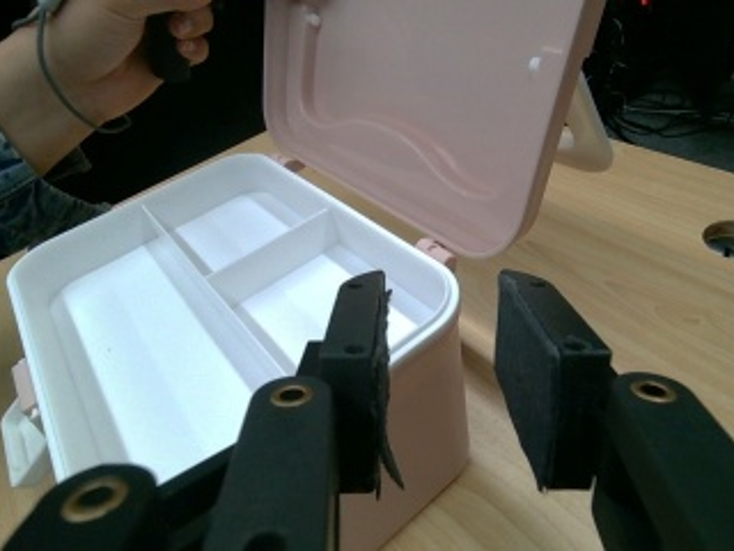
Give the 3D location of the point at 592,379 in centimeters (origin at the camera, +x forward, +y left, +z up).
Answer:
(7.0, -3.3, -1.5)

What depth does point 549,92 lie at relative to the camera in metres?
0.206

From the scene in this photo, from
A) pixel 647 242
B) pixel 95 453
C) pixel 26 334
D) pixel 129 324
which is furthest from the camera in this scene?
pixel 647 242

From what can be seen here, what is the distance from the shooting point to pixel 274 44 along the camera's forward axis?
13.83 inches

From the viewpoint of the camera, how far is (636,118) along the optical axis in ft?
5.737

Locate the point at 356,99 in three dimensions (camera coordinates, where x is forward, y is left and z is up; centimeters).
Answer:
(31.3, 0.6, 11.0)

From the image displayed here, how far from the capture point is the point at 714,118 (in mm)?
1616

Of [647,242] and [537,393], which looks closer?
[537,393]

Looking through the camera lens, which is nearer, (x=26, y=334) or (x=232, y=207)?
(x=26, y=334)

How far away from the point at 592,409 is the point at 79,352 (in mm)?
263

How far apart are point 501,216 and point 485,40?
8.3cm

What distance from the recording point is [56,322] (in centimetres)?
28.2

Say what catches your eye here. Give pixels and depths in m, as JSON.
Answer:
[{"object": "box", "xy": [202, 311], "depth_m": 0.262}, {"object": "table", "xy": [719, 345], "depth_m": 0.298}]

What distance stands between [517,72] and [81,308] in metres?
0.262

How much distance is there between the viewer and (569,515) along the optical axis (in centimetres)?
24.8

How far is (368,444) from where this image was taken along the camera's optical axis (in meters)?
0.075

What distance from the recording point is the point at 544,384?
2.93 inches

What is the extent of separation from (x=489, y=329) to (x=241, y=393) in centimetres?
19.2
